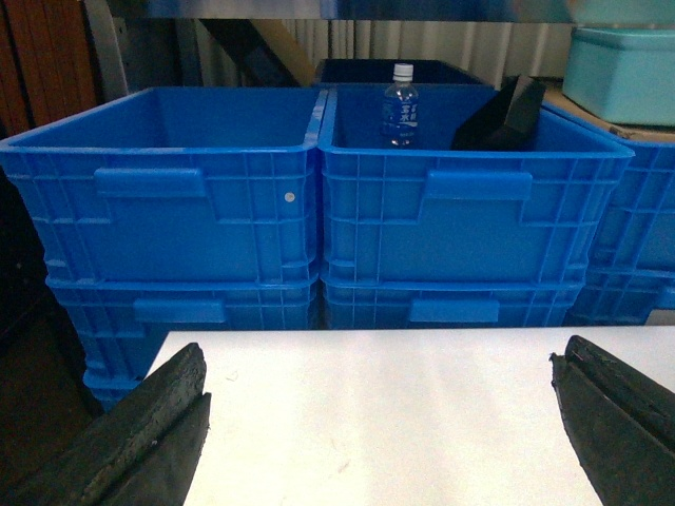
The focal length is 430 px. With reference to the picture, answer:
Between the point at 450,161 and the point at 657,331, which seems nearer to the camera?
the point at 450,161

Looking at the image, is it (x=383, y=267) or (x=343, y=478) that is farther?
(x=383, y=267)

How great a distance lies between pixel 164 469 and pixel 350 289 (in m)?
0.41

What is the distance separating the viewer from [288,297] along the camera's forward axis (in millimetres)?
494

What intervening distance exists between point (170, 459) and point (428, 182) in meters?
0.37

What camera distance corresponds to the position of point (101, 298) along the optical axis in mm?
489

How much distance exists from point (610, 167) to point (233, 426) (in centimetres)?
43.9

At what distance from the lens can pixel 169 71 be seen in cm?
98.2

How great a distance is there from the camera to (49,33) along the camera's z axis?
681 mm

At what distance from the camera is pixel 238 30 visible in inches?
44.04

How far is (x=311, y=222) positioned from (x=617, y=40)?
42.8cm

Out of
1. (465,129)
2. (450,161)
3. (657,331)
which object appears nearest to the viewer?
(450,161)

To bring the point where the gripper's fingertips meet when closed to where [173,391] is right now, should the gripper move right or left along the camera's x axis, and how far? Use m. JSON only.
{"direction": "left", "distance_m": 0.043}

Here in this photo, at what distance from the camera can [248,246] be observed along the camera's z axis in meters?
0.46

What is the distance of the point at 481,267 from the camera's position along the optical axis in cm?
48.2

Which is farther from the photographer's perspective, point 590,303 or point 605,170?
point 590,303

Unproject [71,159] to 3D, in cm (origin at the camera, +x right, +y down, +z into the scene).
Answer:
(-26.2, -9.9, 40.5)

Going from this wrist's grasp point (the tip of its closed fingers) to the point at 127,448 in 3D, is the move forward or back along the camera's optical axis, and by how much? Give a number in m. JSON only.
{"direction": "back", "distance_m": 0.030}

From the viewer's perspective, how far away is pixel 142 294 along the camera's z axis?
484 mm

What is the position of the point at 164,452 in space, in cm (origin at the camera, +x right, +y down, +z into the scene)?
(-3.5, 3.6, 8.1)

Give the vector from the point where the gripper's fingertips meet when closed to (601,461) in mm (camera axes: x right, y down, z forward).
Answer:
(43, 18, -14)

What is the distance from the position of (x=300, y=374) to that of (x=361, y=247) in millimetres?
149

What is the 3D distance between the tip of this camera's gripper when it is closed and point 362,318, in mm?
420

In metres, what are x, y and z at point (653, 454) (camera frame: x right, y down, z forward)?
(0.055, 0.034, 0.077)

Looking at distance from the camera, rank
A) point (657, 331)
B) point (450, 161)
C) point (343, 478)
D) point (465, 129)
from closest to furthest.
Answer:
1. point (343, 478)
2. point (450, 161)
3. point (657, 331)
4. point (465, 129)

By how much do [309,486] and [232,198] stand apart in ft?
0.89

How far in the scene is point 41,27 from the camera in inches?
26.75
